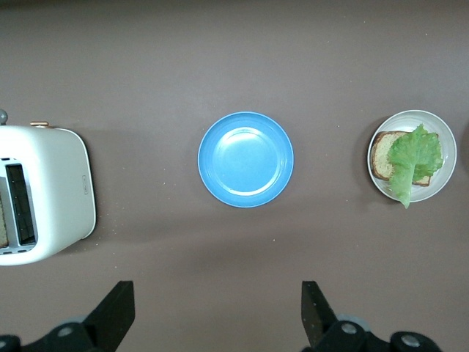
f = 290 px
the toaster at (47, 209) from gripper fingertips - 40.5 cm
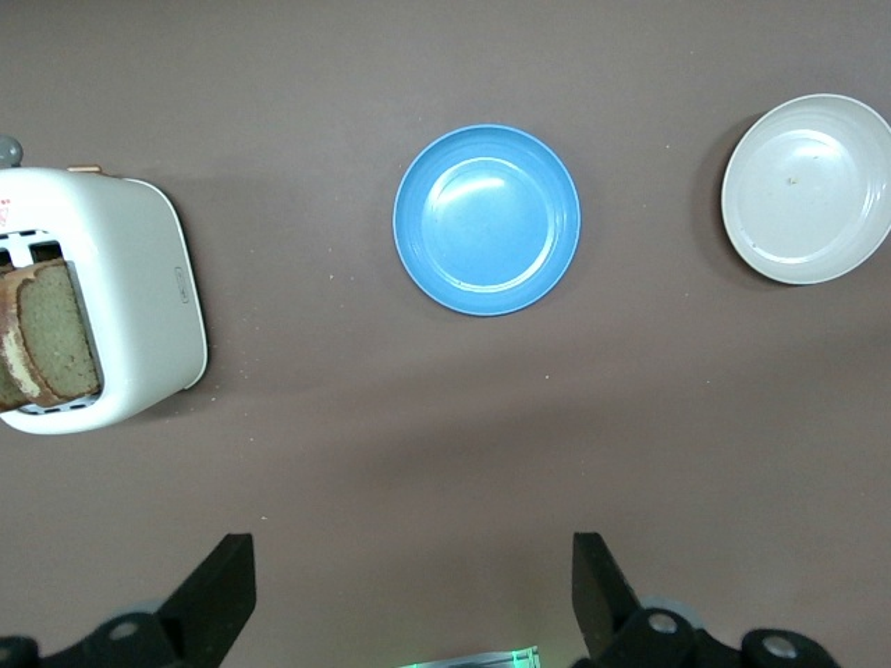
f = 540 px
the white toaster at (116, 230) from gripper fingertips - 43.6 cm
